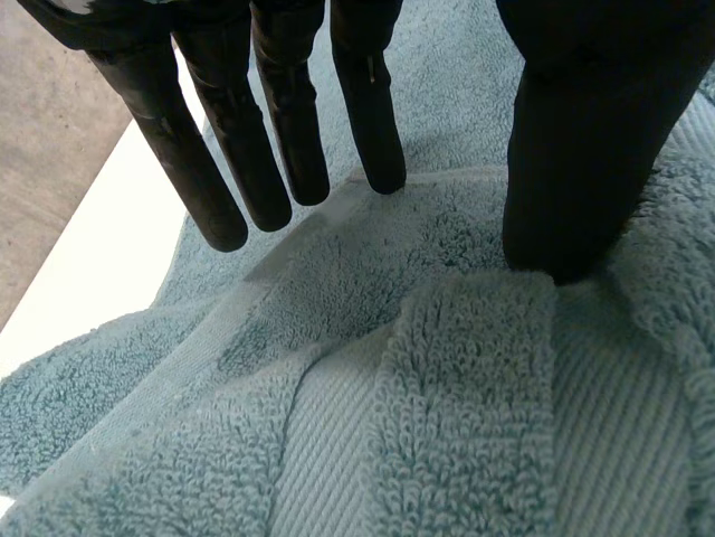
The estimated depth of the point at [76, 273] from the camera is forty-three centimetres.
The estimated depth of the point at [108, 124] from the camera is fifty-seven centimetres.
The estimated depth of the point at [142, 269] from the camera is thirty-six centimetres.
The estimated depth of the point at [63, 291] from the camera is forty-three centimetres.
